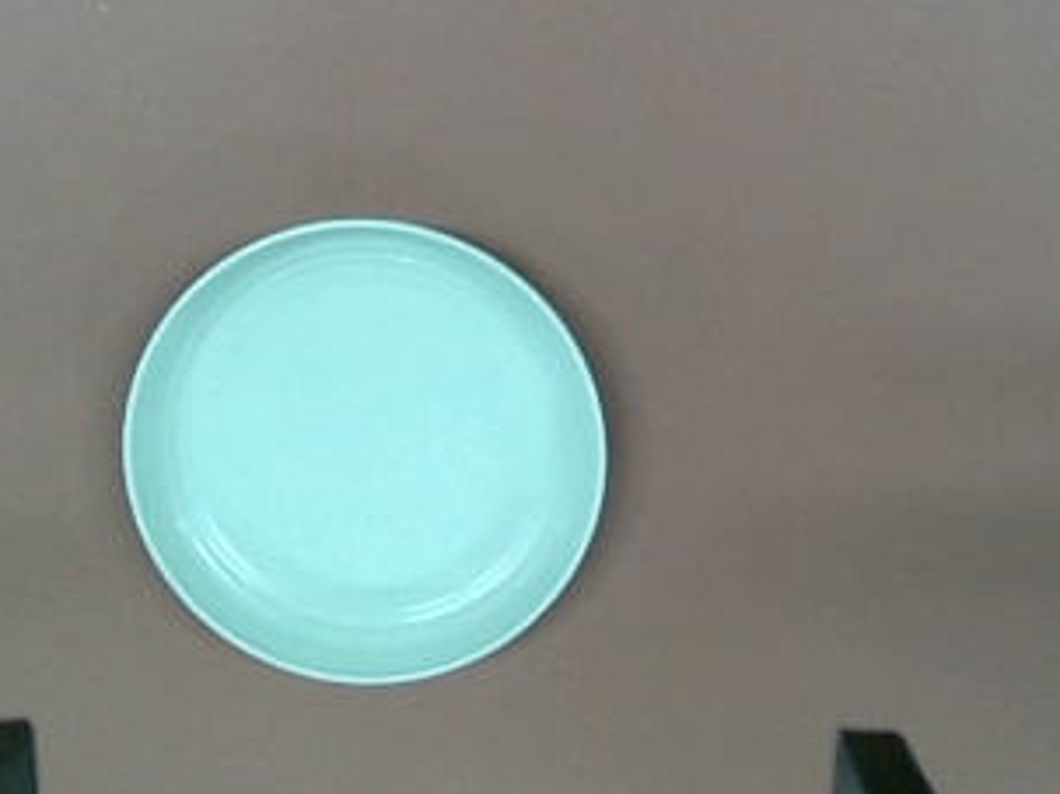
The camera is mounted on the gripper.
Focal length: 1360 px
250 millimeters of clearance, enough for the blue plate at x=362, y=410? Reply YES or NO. YES
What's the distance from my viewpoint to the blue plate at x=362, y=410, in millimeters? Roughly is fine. ~574 millimeters
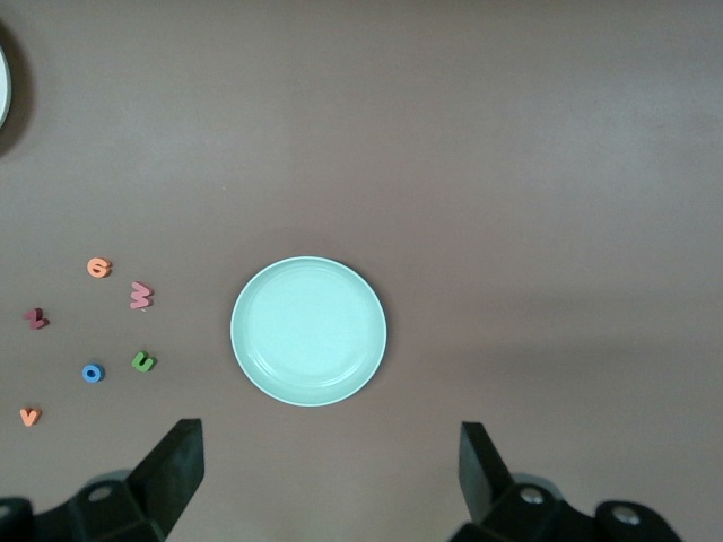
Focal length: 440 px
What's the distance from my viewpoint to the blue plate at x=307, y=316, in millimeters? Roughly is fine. ~573 millimeters
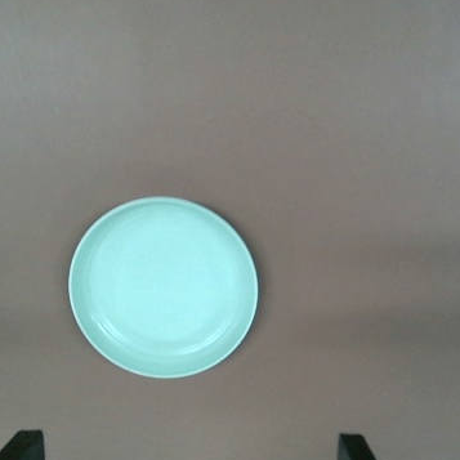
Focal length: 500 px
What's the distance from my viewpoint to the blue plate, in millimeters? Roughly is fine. ~544 millimeters
